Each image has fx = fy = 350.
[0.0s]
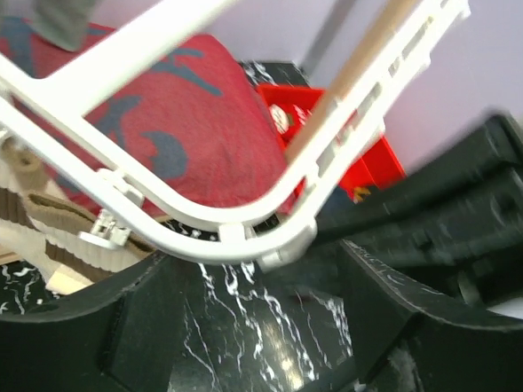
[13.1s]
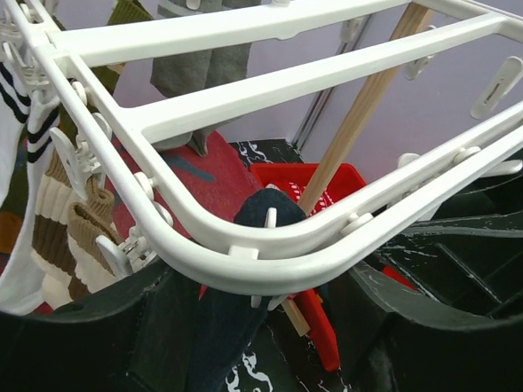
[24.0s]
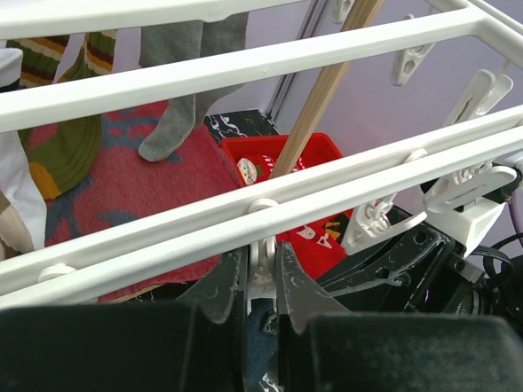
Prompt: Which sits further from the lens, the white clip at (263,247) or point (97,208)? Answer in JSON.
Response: {"value": "point (97,208)"}

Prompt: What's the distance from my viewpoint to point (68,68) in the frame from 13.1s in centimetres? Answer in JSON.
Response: {"value_cm": 16.5}

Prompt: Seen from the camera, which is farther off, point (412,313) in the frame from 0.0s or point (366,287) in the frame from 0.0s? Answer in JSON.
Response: {"value": "point (366,287) in the frame from 0.0s"}

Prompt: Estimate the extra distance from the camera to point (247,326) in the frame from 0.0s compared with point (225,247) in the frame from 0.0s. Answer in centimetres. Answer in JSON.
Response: {"value_cm": 41.8}

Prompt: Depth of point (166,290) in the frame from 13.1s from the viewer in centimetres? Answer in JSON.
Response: {"value_cm": 9.4}

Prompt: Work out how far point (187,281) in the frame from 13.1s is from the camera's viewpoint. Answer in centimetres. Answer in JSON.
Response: {"value_cm": 11.4}

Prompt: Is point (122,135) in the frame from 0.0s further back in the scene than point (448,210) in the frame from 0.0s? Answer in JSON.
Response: {"value": true}

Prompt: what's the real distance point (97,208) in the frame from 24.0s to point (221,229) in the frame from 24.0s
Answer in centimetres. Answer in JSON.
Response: {"value_cm": 38.4}

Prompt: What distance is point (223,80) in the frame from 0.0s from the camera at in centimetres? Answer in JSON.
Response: {"value_cm": 59.0}

